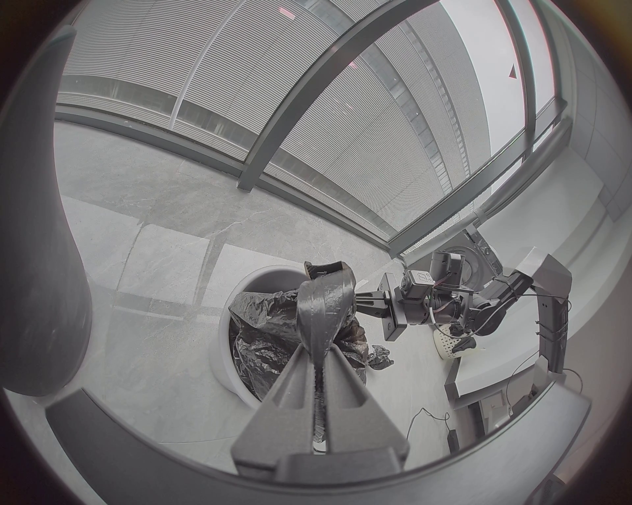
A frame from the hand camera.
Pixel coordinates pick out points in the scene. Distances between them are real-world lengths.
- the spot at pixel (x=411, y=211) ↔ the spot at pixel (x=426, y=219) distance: 17.8 cm
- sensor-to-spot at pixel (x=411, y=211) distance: 129.4 cm
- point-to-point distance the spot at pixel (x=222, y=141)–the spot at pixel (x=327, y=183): 58.9 cm
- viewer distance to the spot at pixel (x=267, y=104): 53.6 cm
